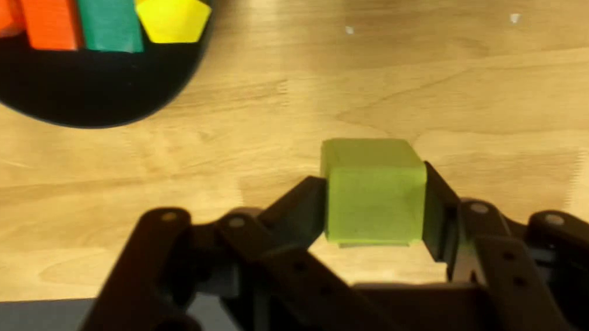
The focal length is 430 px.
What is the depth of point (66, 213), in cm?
39.1
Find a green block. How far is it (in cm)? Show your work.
Pixel: (373, 169)
Opposite edges: (328, 191), (425, 191)
Apparent size = 425 - 328 = 97 px
Actual size ≈ 3.2 cm
Distance from the camera = focal length × actual size / apparent size = 430 × 3.2 / 97 = 14.2 cm
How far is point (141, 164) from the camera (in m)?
0.357
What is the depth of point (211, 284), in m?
0.098
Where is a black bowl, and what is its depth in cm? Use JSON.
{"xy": [86, 89], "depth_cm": 28.4}
